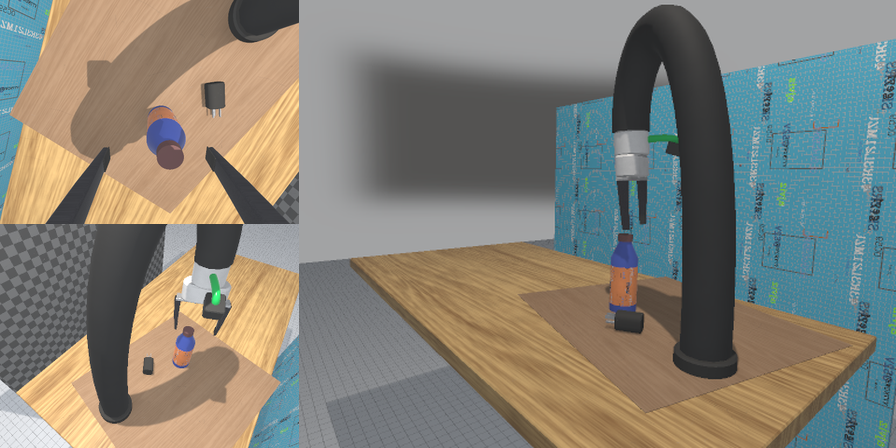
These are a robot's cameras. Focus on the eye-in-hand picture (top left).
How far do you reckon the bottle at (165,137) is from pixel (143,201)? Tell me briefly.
My estimate is 261 mm.
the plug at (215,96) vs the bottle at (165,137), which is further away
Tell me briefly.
Probably the plug.
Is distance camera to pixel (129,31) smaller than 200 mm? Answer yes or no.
No
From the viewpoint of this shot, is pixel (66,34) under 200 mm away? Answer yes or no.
No
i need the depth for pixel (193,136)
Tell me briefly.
That's 328 mm.
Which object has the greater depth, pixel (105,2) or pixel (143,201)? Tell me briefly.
The more distant is pixel (143,201).
